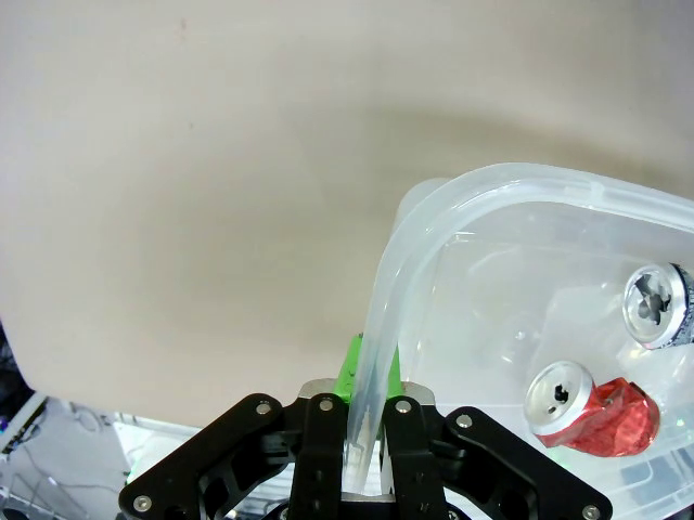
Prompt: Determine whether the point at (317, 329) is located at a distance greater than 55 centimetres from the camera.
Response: No.

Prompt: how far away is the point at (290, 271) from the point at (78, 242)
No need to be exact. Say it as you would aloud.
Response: Twenty-three centimetres.

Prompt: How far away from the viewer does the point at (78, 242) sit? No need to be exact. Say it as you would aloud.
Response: Thirty-four centimetres.

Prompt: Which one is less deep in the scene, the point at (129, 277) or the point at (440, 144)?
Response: The point at (440, 144).

